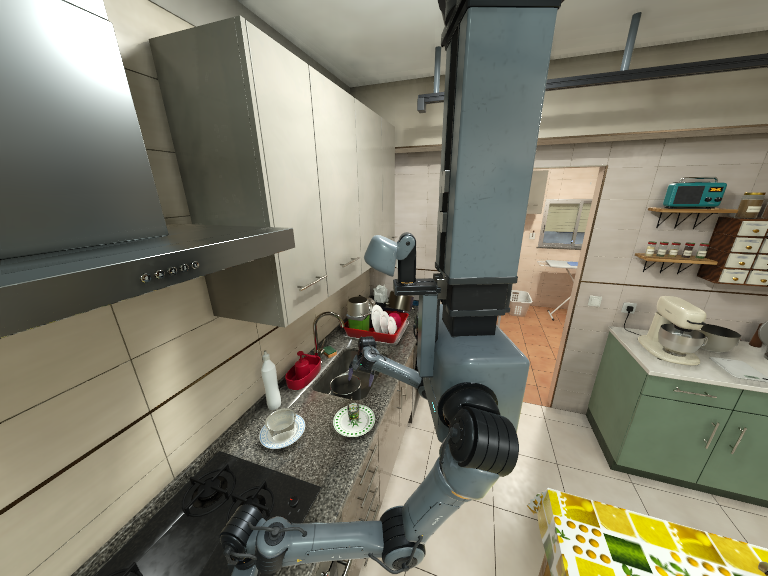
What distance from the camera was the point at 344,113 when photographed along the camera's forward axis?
4.255 ft

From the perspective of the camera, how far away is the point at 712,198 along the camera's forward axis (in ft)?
5.647

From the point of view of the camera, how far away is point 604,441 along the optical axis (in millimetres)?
2156

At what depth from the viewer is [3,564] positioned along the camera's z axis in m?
0.659

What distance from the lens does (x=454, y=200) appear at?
553 mm

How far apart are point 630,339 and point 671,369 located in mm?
365

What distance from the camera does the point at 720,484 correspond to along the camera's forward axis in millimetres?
1786

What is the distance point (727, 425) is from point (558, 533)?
156.3 cm

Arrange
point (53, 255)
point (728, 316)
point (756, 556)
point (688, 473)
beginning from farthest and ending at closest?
point (728, 316) → point (688, 473) → point (756, 556) → point (53, 255)

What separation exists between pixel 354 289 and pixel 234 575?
1.959 m

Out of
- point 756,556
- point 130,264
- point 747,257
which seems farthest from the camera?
point 747,257

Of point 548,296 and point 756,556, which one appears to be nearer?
point 756,556

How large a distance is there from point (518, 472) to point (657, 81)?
2586 millimetres

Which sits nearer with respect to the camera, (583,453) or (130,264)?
(130,264)

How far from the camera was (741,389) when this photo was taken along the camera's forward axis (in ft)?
5.204

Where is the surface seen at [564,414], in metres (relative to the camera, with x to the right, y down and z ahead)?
(1.652, 1.158, 2.537)

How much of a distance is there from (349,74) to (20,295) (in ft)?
6.708

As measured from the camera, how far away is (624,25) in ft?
4.269

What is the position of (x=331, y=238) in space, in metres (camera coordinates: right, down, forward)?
(-0.245, -0.231, 1.292)

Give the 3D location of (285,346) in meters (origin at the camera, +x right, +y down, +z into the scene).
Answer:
(-0.570, 0.339, 1.605)

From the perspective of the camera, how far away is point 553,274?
4.643 m

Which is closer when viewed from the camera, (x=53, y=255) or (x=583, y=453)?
(x=53, y=255)

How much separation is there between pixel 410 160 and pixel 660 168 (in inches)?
67.25
